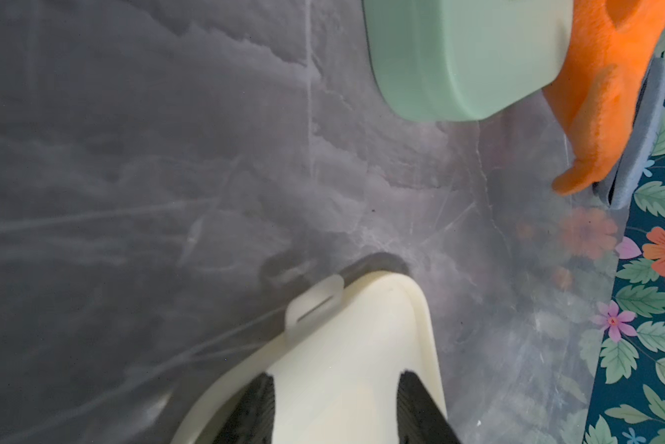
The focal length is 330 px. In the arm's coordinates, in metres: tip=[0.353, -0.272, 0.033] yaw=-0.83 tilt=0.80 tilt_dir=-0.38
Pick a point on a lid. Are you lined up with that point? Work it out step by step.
Lid: at (365, 329)
Going straight down, the gripper lands at: (307, 361)
Gap right in the picture ≈ 0.026 m
Gap up in the picture ≈ 0.000 m
Picture right, in the arm's axes = (cos(yaw), sin(yaw)) = (cos(-0.83), sin(-0.83)) = (0.675, -0.738)
Picture up, in the arm's axes = (-sin(yaw), cos(yaw)) = (0.738, 0.675)
Move = gap right · picture right + gap up · picture up = 0.026 · (0.675, -0.738) + 0.000 · (0.738, 0.675) = (0.018, -0.019) m
Target = tip + move = (0.353, -0.272) + (0.018, -0.019) = (0.371, -0.291) m
Distance to move = √(0.018² + (-0.019)²) = 0.026 m
Lined up (within 0.02 m)? 0.026 ≥ 0.02, so no
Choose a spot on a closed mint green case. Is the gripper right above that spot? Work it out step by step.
Closed mint green case: at (463, 12)
Going straight down, the gripper lands at: (307, 361)
Gap right in the picture ≈ 0.035 m
Gap up in the picture ≈ 0.099 m
Picture right, in the arm's axes = (cos(yaw), sin(yaw)) = (cos(-0.83), sin(-0.83)) = (0.675, -0.738)
Picture up, in the arm's axes = (-sin(yaw), cos(yaw)) = (0.738, 0.675)
Move = gap right · picture right + gap up · picture up = 0.035 · (0.675, -0.738) + 0.099 · (0.738, 0.675) = (0.097, 0.041) m
Target = tip + move = (0.353, -0.272) + (0.097, 0.041) = (0.450, -0.231) m
Distance to move = √(0.097² + 0.041²) = 0.105 m
Lined up (within 0.02 m)? 0.105 ≥ 0.02, so no
